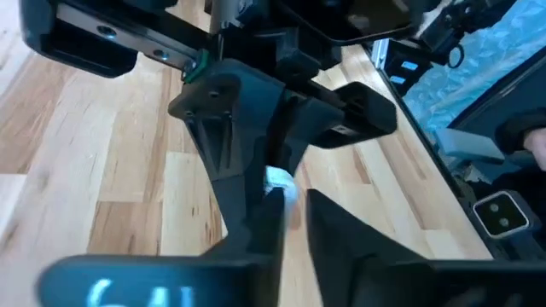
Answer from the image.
From the camera's viewpoint, is the spot at pixel <82, 216> closer in than the spot at pixel <182, 154>? Yes or no?
yes

I'd like the distance from the camera to the spot at pixel <484, 60>. (Unit: cm) Round it.
146

Please tell me whether the spot at pixel <276, 228> or the spot at pixel <142, 126> is farther from the camera.
spot at pixel <142, 126>

Say whether the spot at pixel <208, 143> sits closer to the lens than the spot at pixel <83, 146> does. Yes or no?
yes

Estimate the true distance between the spot at pixel <182, 154> and the spot at pixel <484, 60>. (Unit: cm) Round it.
178

